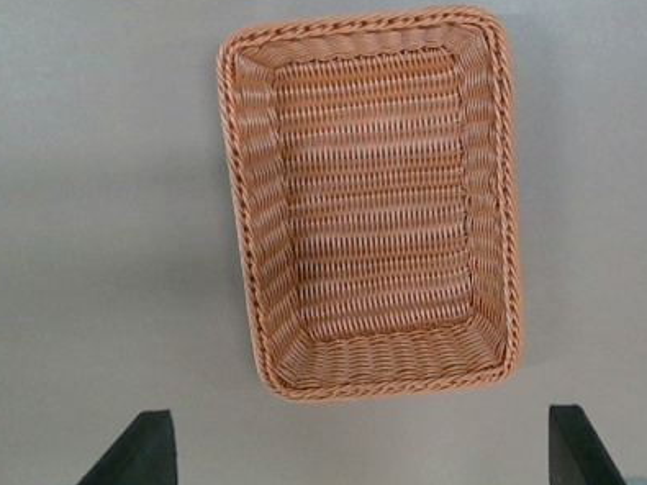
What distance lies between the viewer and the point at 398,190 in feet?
1.960

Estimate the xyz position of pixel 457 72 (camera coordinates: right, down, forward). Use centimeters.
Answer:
(12.2, -15.4, 55.6)

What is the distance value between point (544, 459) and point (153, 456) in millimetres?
617

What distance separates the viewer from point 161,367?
2.258 ft

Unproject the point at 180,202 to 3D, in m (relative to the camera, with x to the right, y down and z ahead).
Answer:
(-0.136, -0.040, 0.636)

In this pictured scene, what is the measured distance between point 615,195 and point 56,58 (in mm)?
545

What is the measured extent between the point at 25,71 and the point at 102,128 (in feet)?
0.285

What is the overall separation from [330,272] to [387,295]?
0.061 m

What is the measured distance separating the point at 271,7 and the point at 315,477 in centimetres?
48.5

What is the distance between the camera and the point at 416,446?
681 millimetres

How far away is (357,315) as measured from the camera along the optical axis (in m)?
0.637

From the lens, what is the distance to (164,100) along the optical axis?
0.610 meters

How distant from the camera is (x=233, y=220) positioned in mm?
635

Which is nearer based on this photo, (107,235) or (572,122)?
(572,122)

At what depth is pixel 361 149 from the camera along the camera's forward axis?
1.938 feet

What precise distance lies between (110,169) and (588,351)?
1.666 ft

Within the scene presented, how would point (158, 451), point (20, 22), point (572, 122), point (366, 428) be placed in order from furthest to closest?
point (366, 428) > point (20, 22) > point (572, 122) > point (158, 451)

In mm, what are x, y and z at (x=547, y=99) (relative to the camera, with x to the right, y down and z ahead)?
(209, -134, 563)

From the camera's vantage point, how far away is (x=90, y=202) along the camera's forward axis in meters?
0.647

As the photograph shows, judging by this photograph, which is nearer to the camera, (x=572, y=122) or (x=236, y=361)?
(x=572, y=122)

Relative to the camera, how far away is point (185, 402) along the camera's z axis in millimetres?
696

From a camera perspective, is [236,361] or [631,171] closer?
[631,171]

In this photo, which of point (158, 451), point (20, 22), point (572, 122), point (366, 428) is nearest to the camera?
point (158, 451)
